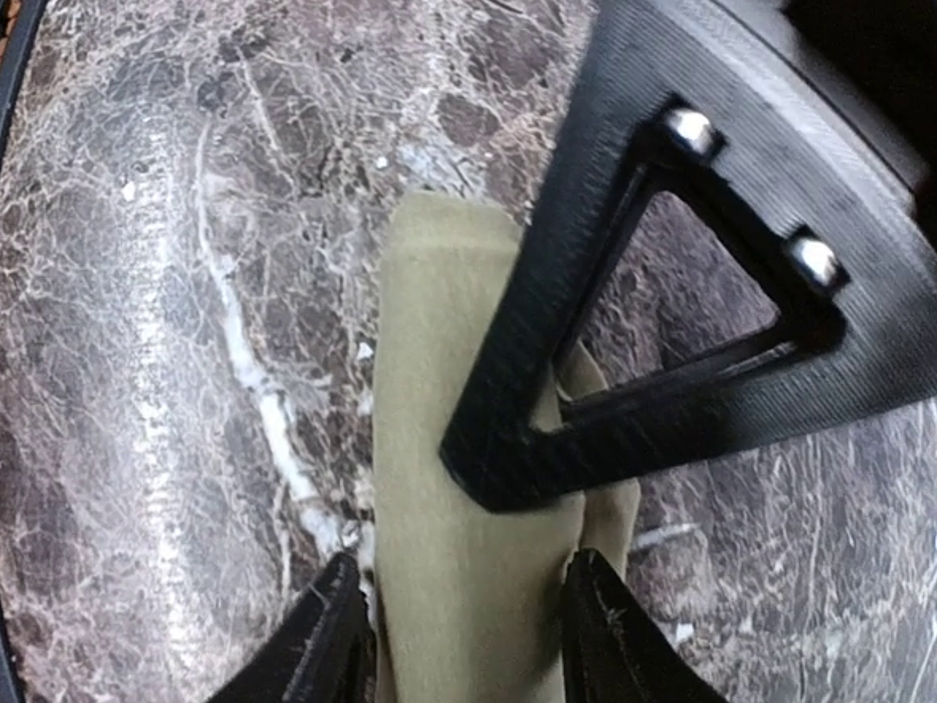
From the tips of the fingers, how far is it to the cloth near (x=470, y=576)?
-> 1.7 cm
